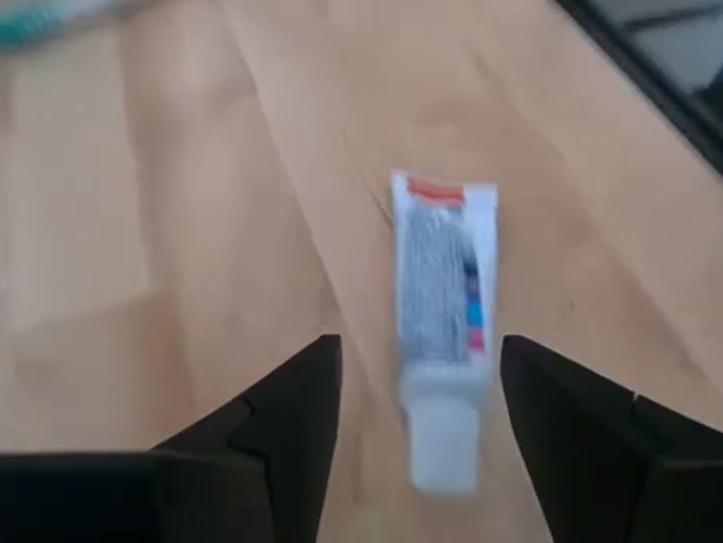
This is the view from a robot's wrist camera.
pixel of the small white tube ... 440,326
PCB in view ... No
